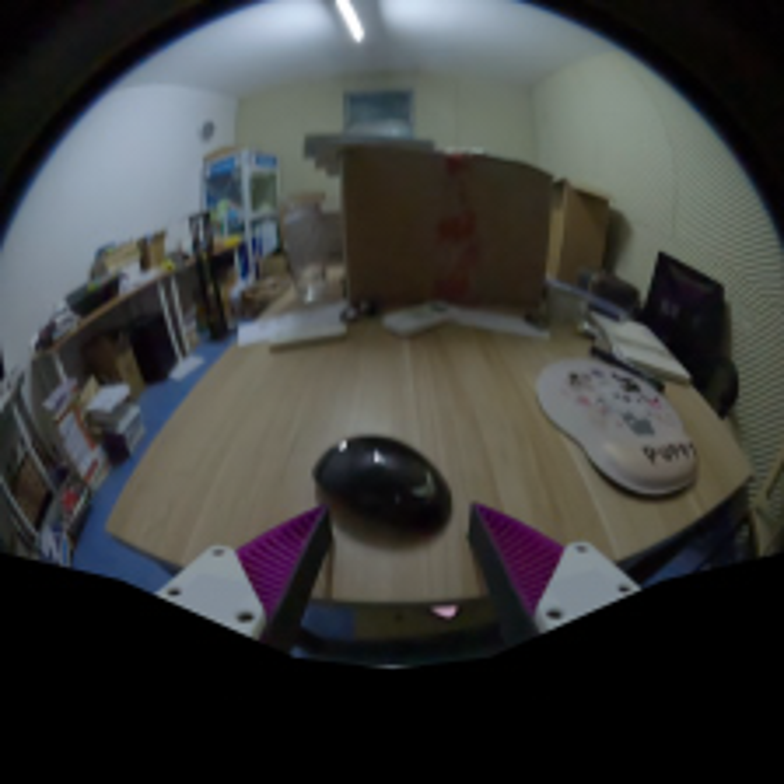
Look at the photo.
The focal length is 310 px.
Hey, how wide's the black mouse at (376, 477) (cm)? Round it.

6 cm.

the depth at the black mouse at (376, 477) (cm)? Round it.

20 cm.

